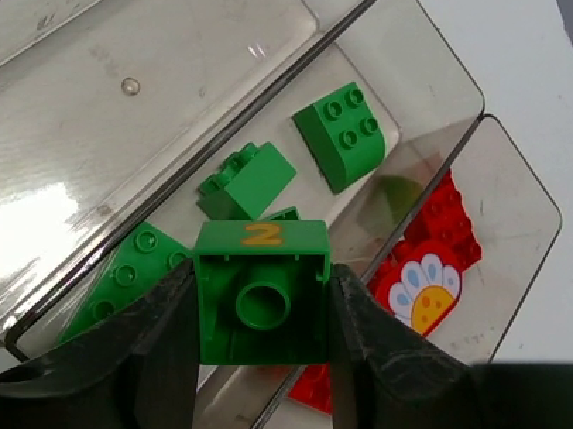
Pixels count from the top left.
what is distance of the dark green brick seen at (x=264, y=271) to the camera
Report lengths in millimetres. Roughly 133 millimetres
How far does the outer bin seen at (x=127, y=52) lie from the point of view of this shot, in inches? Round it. Roughly 10 inches
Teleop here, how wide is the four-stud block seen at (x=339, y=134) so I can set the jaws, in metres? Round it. Roughly 0.04 metres
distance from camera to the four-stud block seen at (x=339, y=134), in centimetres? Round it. Roughly 27 centimetres
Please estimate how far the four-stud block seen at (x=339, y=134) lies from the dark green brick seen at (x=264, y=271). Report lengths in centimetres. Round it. Roughly 15 centimetres
